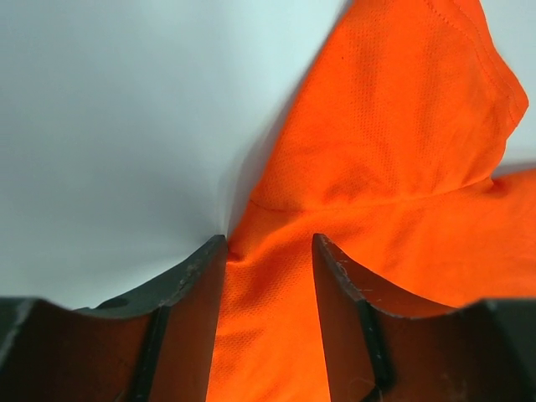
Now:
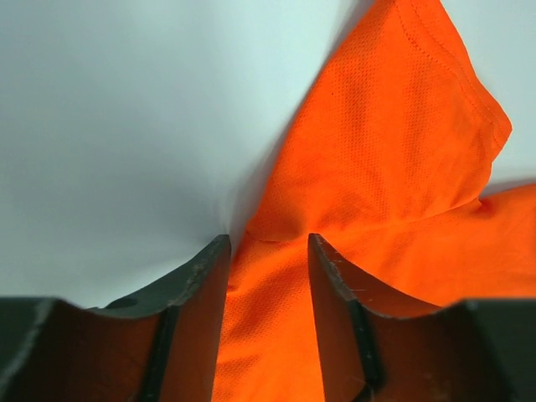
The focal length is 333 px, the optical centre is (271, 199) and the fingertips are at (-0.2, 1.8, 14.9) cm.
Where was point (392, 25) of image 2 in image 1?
out of view
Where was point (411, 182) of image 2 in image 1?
[422, 156]
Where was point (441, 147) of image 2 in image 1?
[454, 120]
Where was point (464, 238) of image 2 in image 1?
[474, 218]
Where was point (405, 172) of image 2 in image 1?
[416, 145]
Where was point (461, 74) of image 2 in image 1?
[478, 41]
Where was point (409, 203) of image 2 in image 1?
[420, 178]
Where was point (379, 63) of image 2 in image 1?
[392, 25]
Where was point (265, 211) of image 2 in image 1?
[270, 178]
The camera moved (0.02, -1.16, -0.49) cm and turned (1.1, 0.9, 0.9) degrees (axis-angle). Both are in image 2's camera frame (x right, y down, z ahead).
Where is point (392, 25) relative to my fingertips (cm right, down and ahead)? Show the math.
In image 1: out of view, so can't triangulate
Depth by eye ≈ 14.5 cm
Right of the camera = (x - centre x) · depth / focal length = (392 - 271) · 14.5 / 333 = 5.3 cm
Down from the camera = (y - centre y) · depth / focal length = (25 - 199) · 14.5 / 333 = -7.6 cm
From the fingertips = (right, down, depth) - fingertips = (5.3, -7.6, 14.5) - (-0.2, 1.8, 14.9) = (5.5, -9.4, -0.4) cm
Between the fingers? no
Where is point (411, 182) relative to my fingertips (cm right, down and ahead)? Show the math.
In image 1: (422, 156)
Lens distortion: small
With the camera's turn undone = (422, 156) rotated by (-1.1, -0.9, -0.9) degrees = (415, 160)
Shift in y = 160 - 182 = -22 px
Pixels from centre = 160 - 199 = -39 px
Depth = (focal length · move down - pixels from centre · move ahead) / shift = (333 · (-1.16) - (-39) · (-0.49)) / (-22) = (-386.28 - 19.11) / (-22) = -405.39 / (-22) = 18.4 cm
Right of the camera = (x - centre x) · depth / focal length = (411 - 271) · 18.4 / 333 = 7.7 cm
Down from the camera = (y - centre y) · depth / focal length = (182 - 199) · 18.4 / 333 = -0.9 cm
From the fingertips = (right, down, depth) - fingertips = (7.7, -0.9, 18.4) - (-0.2, 1.8, 14.9) = (7.9, -2.7, 3.5) cm
Between the fingers? no
